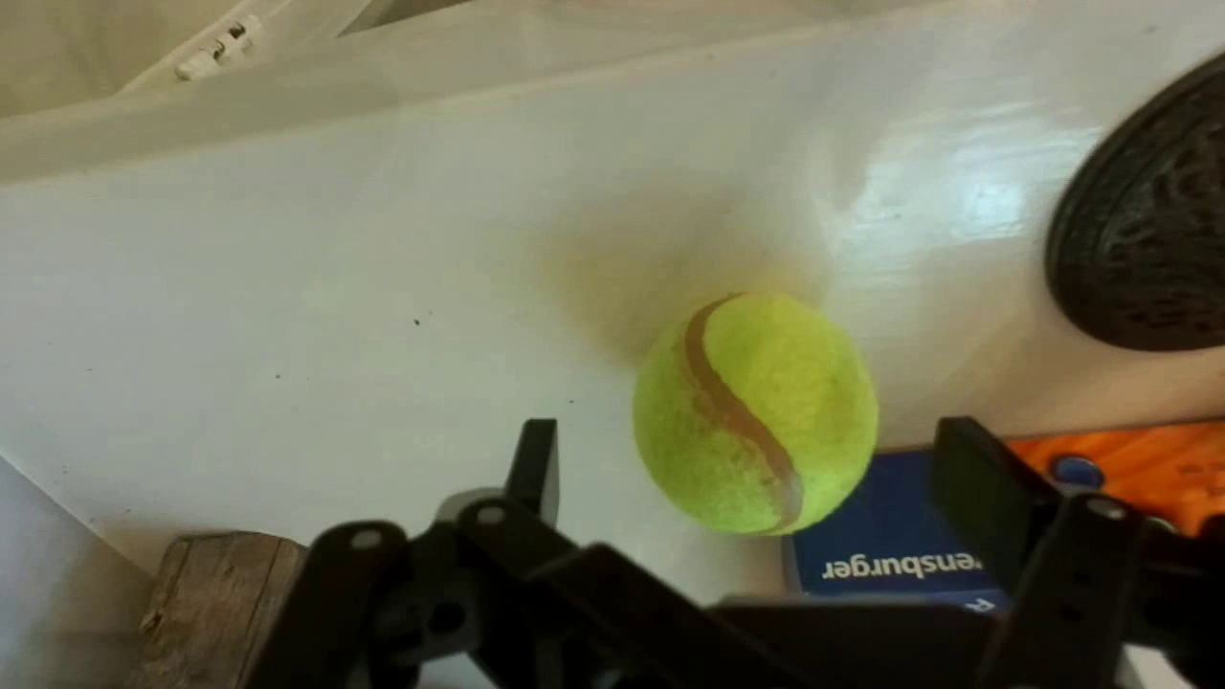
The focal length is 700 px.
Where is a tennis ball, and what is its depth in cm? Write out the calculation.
Pixel: (754, 400)
Edges: (700, 308), (808, 524)
Size in pixels = √((808 − 700)² + (524 − 308)²) = 241 px
True size ≈ 5.7 cm
Distance from the camera = focal length × true size / size in pixels = 700 × 5.7 / 241 = 16.6 cm
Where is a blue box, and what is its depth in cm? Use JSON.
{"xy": [882, 548], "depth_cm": 21.3}
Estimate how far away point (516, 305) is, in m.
0.20
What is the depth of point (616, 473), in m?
0.25
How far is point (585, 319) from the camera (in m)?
0.20
